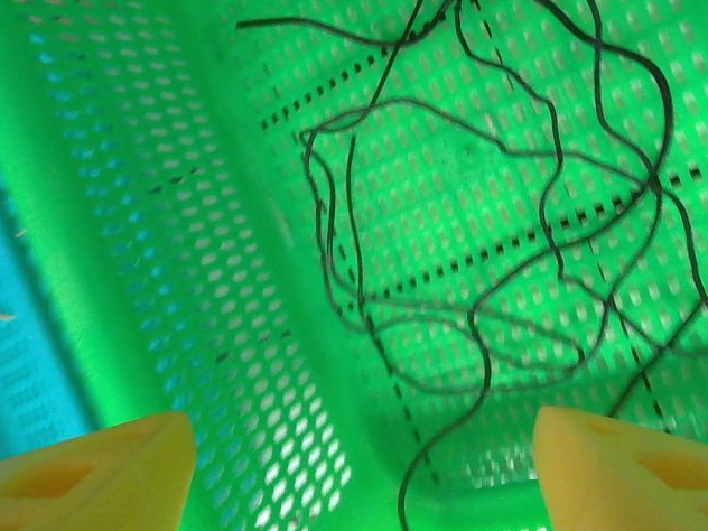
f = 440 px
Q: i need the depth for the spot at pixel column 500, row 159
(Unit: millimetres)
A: About 180mm
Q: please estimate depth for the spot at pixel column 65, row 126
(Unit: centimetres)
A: About 15.3cm
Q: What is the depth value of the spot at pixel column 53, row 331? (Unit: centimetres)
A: About 13.9cm
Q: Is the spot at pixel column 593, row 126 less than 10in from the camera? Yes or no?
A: Yes
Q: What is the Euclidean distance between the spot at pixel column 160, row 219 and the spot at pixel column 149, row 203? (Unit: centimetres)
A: About 0.7cm
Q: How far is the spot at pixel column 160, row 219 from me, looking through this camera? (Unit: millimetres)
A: About 172mm
